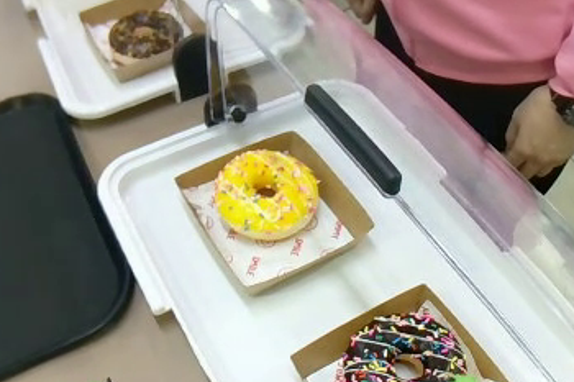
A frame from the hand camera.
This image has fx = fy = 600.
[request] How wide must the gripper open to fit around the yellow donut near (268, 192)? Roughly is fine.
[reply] 9 centimeters
